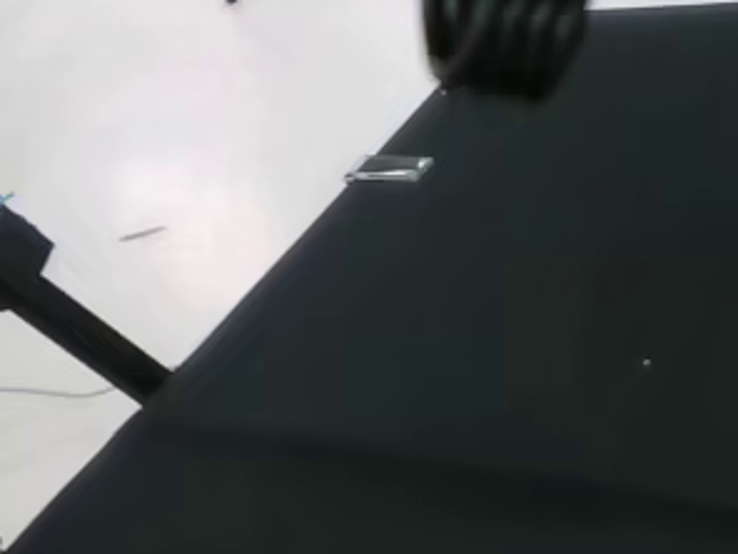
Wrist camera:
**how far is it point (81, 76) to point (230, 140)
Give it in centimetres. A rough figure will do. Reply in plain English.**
Point (230, 140) lies at a distance from point (81, 76) of about 59 centimetres.

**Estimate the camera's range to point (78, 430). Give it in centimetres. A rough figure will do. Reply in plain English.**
In this image, the depth of point (78, 430) is roughly 208 centimetres.

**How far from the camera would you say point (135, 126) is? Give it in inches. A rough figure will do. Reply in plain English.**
Seen from the camera, point (135, 126) lies at a depth of 113 inches.

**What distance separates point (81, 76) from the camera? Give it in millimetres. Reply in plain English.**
Point (81, 76) is at a depth of 3134 millimetres.

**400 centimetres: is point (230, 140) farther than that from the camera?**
No.

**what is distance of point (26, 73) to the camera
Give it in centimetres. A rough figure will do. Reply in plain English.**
Point (26, 73) sits 325 centimetres from the camera.

